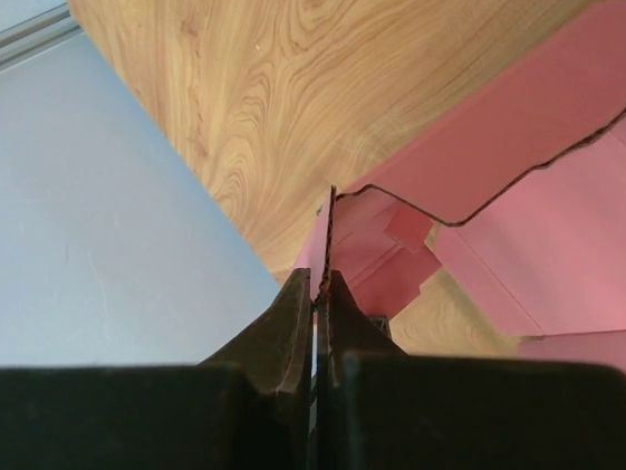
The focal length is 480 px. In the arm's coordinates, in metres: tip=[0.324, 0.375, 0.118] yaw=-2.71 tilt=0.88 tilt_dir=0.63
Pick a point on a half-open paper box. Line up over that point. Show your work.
Half-open paper box: at (614, 259)
Spot straight below the gripper: (499, 127)
Error right in the picture ≈ 0.061 m
Error up in the picture ≈ -0.018 m
Picture right, in the arm's axes = (cos(yaw), sin(yaw)) = (cos(-2.71), sin(-2.71)) = (-0.908, -0.418)
Picture up, in the arm's axes = (-sin(yaw), cos(yaw)) = (0.418, -0.908)
Move = error right · picture right + error up · picture up = 0.061 · (-0.908, -0.418) + (-0.018) · (0.418, -0.908) = (-0.063, -0.009) m
Target = tip + move = (0.324, 0.375) + (-0.063, -0.009) = (0.261, 0.366) m
Length of the move = √((-0.063)² + (-0.009)²) = 0.064 m
Lined up before moving (within 0.02 m)? 0.064 ≥ 0.02, so no
